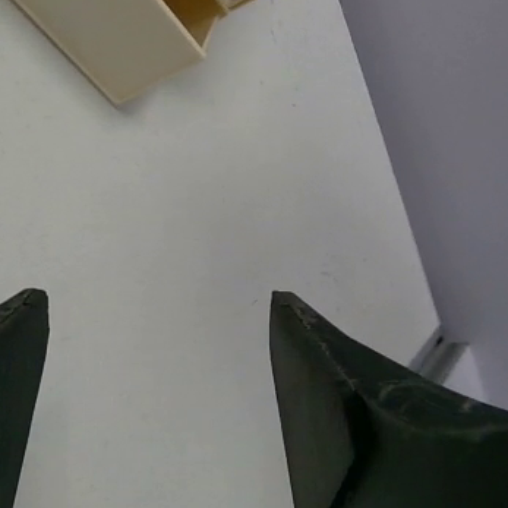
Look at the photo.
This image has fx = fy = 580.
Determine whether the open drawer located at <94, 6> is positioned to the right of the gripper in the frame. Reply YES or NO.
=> NO.
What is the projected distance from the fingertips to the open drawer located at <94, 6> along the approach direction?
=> 21.6 centimeters.
